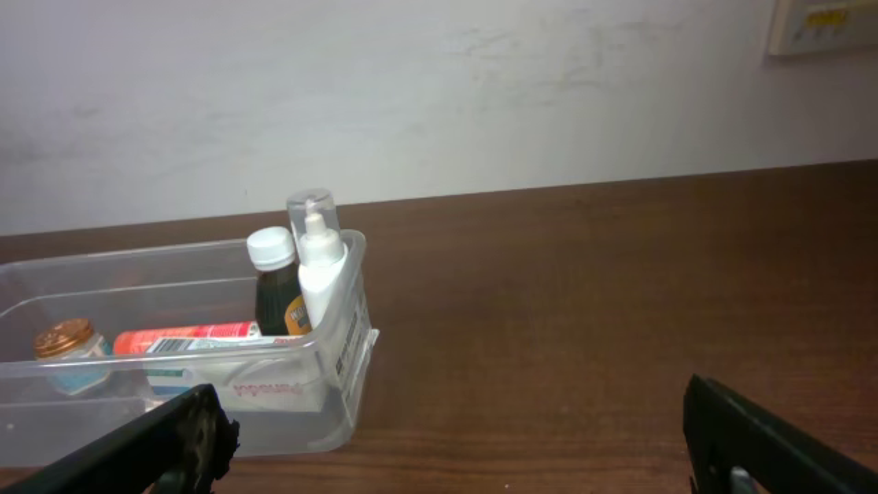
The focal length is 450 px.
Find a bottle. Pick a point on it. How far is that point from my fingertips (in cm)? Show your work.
Where the fingertips would meet: pixel (434, 409), depth ≈ 9.5 cm
Bottle: pixel (321, 246), depth ≈ 29.9 cm
Ahead = object depth - fingertip depth = 29.9 - 9.5 = 20.4 cm
Right of the fingertips ≈ -7.6 cm
Down from the fingertips ≈ -3.4 cm
Total distance = sqrt(ahead^2 + right^2 + down^2) = sqrt(20.4^2 + (-7.6)^2 + (-3.4)^2) = 22.0 cm
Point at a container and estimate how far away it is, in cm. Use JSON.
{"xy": [181, 286], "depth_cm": 36.7}
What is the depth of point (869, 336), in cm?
31.6
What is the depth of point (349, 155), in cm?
61.2
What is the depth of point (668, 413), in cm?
28.2
